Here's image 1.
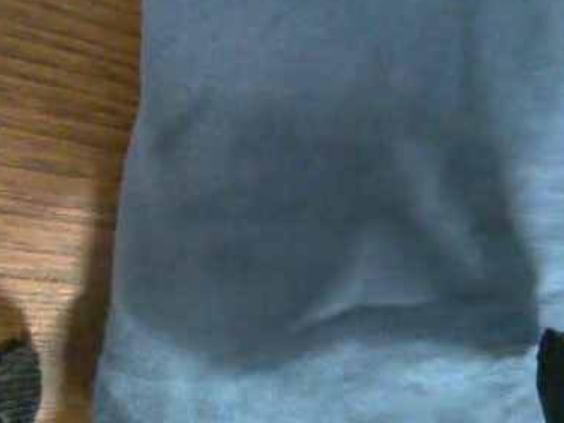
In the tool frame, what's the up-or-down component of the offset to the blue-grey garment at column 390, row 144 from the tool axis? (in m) up: 0.035m
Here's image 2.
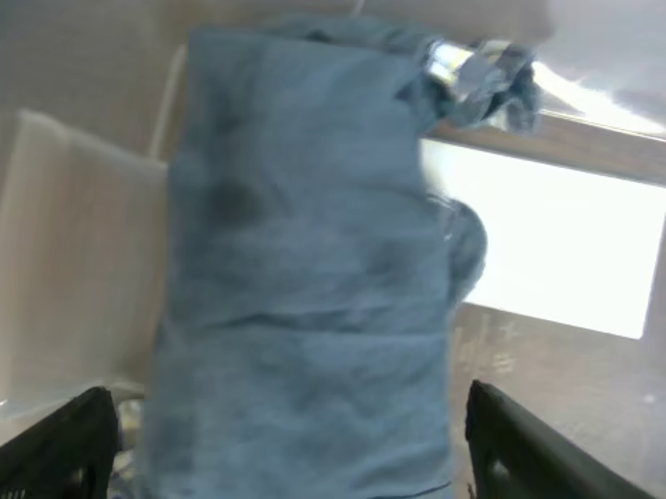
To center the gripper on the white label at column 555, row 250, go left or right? right
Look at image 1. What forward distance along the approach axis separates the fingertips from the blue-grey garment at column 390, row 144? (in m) 0.029m
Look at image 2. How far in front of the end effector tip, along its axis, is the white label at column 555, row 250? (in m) 0.129m
